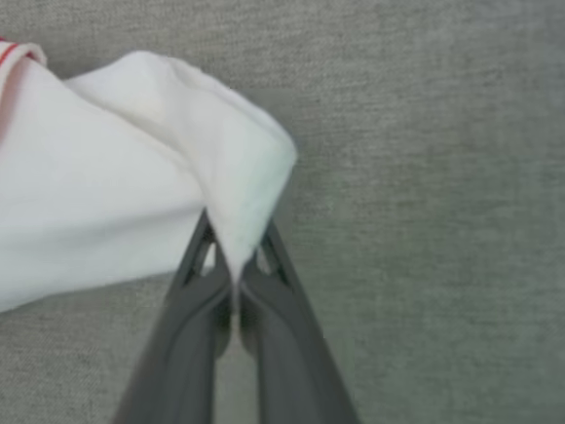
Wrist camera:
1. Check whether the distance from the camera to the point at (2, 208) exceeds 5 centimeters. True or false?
true
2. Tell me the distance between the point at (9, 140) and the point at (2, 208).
1.8 centimeters
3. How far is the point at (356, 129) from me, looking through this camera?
12.3 centimeters
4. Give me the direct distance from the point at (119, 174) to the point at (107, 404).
7.9 centimeters
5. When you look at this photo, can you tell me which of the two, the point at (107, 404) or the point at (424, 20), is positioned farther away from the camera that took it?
the point at (107, 404)
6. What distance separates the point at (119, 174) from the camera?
10.5 centimeters
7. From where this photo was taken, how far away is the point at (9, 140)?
11.3 centimeters
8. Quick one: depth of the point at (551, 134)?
11.6 centimeters
